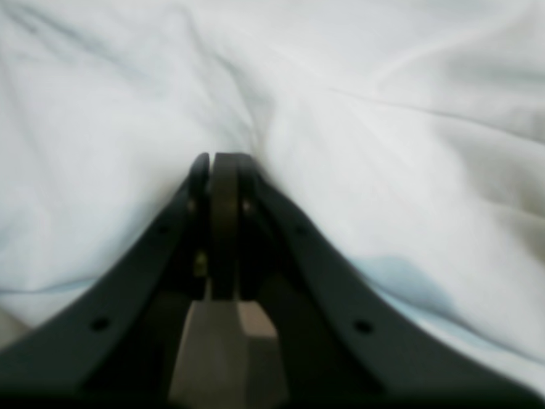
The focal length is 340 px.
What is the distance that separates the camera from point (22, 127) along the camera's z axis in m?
0.143

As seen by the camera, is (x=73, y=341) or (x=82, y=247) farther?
(x=82, y=247)

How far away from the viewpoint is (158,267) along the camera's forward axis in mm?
70

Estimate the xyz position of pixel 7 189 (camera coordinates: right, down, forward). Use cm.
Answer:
(-12.4, -0.7, 14.4)

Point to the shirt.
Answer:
(391, 107)

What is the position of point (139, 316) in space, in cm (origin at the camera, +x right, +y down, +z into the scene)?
(-2.4, 2.0, 5.8)

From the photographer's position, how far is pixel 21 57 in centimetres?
14.1

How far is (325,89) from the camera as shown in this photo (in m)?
0.140

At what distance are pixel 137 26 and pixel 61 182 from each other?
75 millimetres

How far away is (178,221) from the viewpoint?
8.5 cm

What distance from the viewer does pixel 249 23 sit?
0.452ft

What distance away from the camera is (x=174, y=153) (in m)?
0.142

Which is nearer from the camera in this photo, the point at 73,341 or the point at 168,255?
the point at 73,341

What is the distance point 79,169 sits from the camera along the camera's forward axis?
14.1 cm

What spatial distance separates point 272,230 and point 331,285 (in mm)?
24

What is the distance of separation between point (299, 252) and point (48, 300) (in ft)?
0.431

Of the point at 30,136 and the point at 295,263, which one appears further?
the point at 30,136
